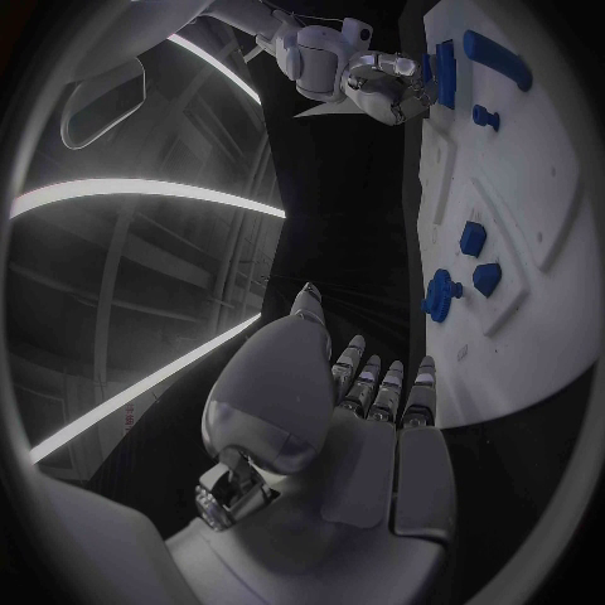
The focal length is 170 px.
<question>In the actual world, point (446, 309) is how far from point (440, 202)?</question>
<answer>around 10.6 cm</answer>
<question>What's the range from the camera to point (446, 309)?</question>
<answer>around 14.8 cm</answer>
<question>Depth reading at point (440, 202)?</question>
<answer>around 16.0 cm</answer>
